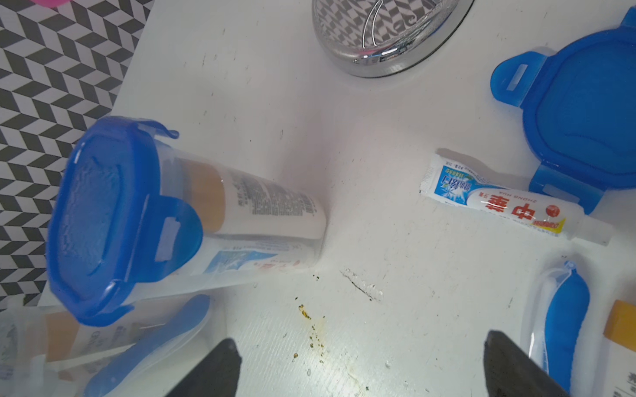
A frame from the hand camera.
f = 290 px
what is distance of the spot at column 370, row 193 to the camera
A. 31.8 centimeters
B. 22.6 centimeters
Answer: B.
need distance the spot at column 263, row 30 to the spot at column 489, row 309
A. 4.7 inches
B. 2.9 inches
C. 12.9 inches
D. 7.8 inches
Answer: C.
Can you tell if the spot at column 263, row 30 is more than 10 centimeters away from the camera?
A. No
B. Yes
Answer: B.
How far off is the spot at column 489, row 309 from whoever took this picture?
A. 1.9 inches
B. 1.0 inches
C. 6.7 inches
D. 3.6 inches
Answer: C.
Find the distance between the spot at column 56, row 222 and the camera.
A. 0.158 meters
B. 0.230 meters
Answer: A.
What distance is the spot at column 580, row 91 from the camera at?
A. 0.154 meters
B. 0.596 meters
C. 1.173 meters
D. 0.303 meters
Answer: A.
